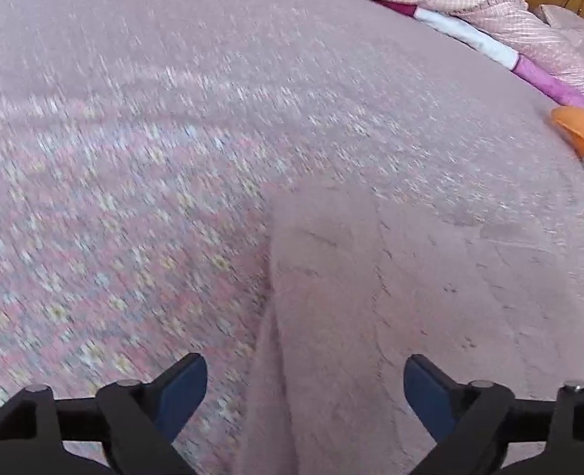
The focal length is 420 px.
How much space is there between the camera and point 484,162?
1.506 ft

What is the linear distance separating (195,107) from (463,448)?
0.340m

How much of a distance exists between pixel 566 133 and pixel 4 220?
88.9 cm

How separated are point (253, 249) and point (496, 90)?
660mm

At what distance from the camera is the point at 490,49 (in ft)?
2.979

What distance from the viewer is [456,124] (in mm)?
505

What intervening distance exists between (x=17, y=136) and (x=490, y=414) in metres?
0.336

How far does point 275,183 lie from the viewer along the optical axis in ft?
1.013

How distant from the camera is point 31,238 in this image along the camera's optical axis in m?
0.216

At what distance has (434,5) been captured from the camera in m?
0.879

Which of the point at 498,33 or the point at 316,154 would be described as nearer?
the point at 316,154

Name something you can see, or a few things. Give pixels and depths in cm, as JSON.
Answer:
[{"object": "bed", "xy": [135, 135], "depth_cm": 29.9}]

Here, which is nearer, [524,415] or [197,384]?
[524,415]

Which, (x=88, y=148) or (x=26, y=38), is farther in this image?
(x=26, y=38)

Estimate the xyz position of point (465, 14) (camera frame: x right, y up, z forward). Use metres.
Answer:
(0.425, 0.564, 0.883)

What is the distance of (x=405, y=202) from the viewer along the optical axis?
34.8cm

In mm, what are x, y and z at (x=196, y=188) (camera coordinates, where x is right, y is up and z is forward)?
(-65, 34, 282)

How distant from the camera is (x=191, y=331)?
0.696 ft
